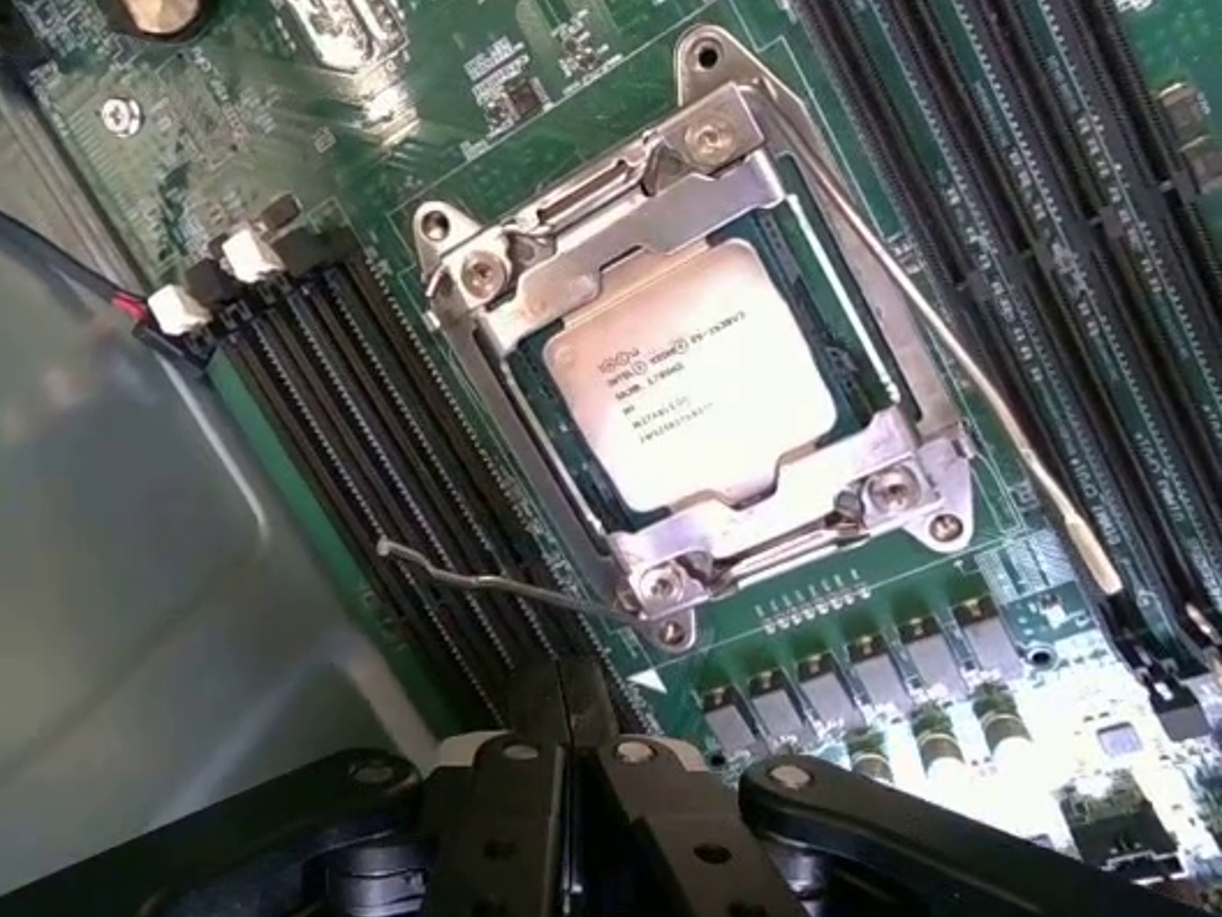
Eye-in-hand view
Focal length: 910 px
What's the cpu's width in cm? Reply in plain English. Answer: Roughly 4.3cm.
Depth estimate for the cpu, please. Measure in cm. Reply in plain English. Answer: 16.4cm from the camera.
